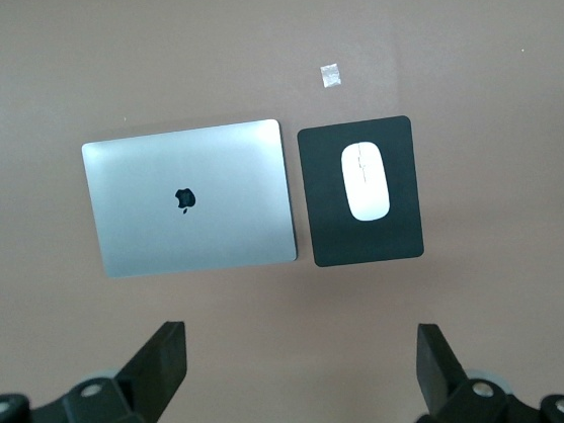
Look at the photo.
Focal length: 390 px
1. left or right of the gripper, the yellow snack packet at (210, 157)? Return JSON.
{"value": null}
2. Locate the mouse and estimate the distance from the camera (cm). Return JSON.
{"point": [365, 181], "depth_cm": 57.3}
